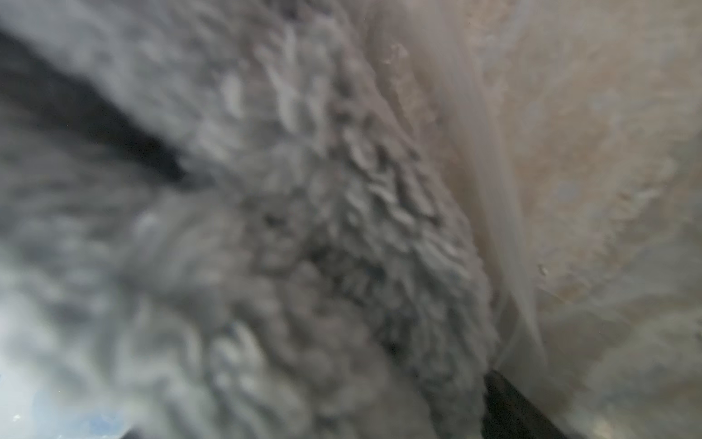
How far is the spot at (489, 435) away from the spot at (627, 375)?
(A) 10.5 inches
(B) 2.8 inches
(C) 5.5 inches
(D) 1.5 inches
(D)

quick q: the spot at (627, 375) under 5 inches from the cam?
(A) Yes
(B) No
(A)

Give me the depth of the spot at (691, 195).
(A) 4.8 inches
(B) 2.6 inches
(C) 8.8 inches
(B)

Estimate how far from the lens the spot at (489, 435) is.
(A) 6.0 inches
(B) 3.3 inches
(B)

